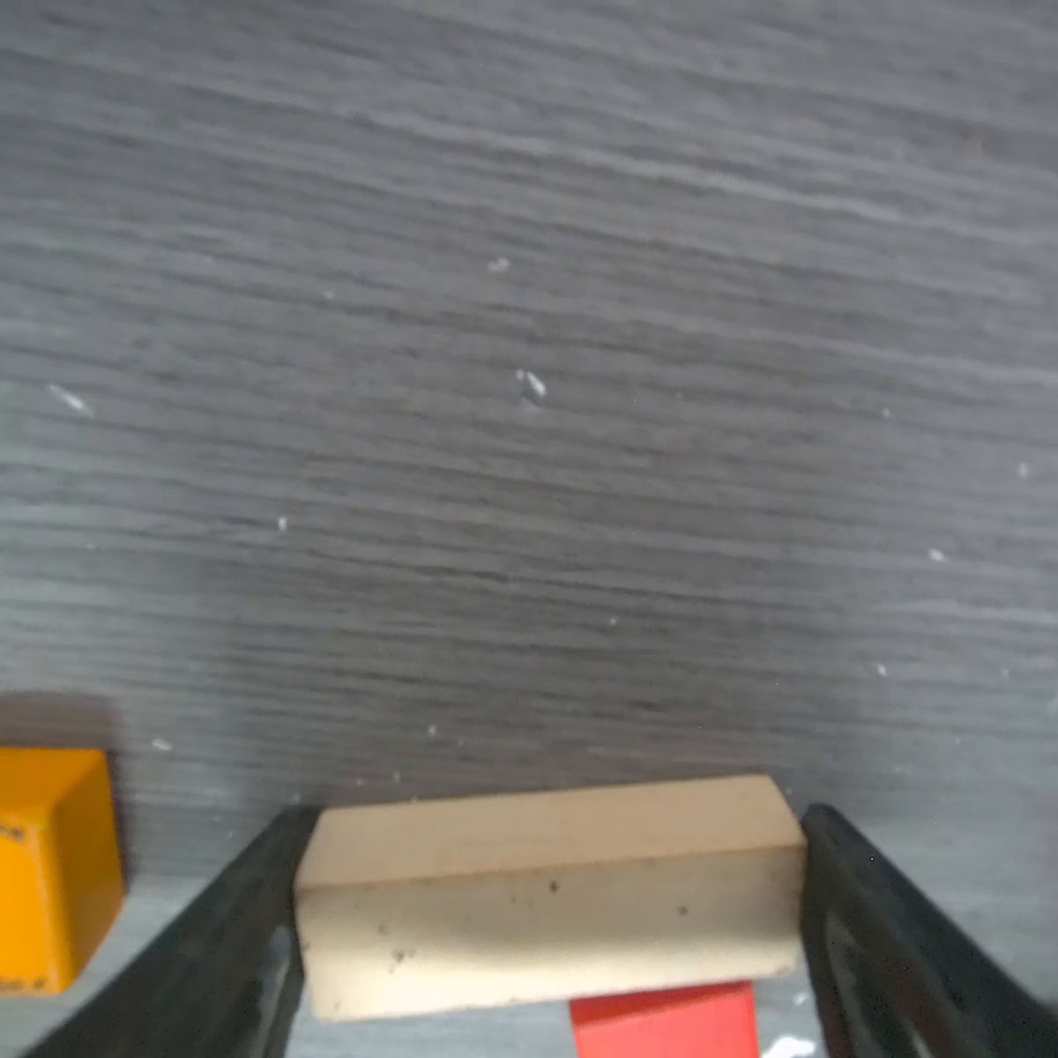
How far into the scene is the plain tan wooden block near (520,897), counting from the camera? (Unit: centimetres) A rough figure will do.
About 8 cm
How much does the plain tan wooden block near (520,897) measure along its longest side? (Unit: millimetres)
About 72 mm
